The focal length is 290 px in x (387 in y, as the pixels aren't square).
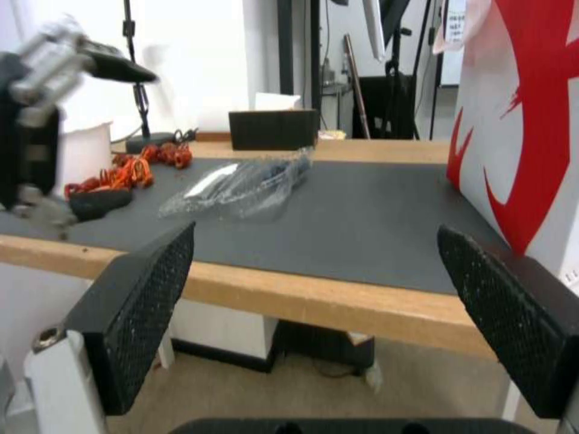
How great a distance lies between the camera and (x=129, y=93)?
1.036 meters

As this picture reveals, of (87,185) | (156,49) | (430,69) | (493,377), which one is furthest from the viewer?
(430,69)

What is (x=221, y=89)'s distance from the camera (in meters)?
0.932

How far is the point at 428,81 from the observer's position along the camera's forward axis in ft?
7.634

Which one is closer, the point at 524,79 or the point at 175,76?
the point at 524,79

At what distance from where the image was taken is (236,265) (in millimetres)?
310

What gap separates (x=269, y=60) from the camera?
3.463 feet

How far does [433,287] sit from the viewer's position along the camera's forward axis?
260 mm

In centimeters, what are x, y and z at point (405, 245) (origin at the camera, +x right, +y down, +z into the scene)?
(12.9, 2.1, 32.8)

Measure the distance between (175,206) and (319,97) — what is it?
1.204 meters

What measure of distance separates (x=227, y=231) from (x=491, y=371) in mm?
1297

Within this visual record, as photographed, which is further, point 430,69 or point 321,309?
point 430,69

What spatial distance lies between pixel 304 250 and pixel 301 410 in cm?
92.2

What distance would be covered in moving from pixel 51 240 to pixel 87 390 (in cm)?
42.4

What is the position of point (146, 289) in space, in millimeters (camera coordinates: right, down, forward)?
(-41, 15, 83)

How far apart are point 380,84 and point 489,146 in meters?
2.515

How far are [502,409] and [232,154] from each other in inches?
38.57

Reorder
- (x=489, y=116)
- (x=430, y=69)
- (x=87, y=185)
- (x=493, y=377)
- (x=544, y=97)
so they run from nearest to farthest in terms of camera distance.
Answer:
1. (x=544, y=97)
2. (x=489, y=116)
3. (x=87, y=185)
4. (x=493, y=377)
5. (x=430, y=69)

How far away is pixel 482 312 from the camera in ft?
0.307

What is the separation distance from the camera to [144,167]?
1.941 feet

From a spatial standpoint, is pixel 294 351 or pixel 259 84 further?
pixel 294 351

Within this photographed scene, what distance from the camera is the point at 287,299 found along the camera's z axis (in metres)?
0.267

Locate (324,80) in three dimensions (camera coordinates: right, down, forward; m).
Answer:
(0.225, -0.697, 1.940)
